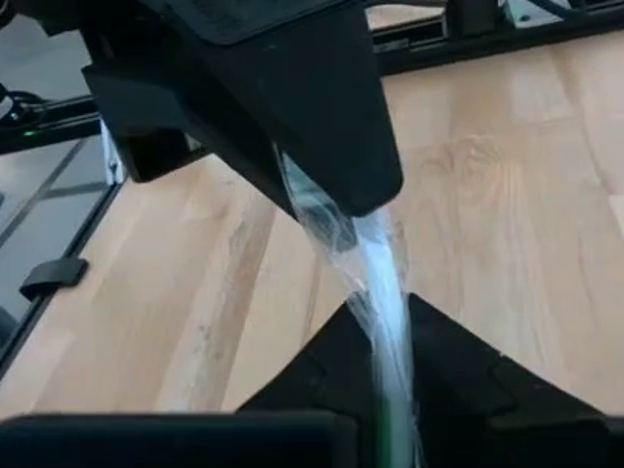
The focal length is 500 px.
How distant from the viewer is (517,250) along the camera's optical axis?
300mm

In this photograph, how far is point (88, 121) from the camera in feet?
2.013

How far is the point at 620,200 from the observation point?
0.989ft

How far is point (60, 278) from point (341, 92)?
1.311ft

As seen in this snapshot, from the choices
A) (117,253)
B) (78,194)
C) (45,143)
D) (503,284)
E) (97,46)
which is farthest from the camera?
(78,194)

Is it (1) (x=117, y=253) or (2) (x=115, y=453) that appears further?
(1) (x=117, y=253)

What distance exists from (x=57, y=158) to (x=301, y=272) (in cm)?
269.0

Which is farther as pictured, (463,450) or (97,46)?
(97,46)

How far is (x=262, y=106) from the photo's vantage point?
0.082 m

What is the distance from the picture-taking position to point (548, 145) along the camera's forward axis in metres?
0.356

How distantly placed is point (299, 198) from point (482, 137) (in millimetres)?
327

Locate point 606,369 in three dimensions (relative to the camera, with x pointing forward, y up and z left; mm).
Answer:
(233, -66, -143)

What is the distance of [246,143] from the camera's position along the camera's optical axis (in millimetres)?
107

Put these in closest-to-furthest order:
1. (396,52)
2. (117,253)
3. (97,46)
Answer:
1. (97,46)
2. (117,253)
3. (396,52)

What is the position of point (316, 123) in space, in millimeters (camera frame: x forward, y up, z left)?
(83, 19, -1)

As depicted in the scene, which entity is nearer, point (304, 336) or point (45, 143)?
point (304, 336)

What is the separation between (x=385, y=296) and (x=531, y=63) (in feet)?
1.404

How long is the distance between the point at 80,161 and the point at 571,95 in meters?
2.587

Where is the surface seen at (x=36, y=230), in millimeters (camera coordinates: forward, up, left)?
(2188, 14, 1195)

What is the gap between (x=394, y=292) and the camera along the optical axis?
8.8 cm

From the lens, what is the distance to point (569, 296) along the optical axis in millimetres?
266

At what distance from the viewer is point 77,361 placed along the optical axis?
353mm

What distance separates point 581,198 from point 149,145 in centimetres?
26.8
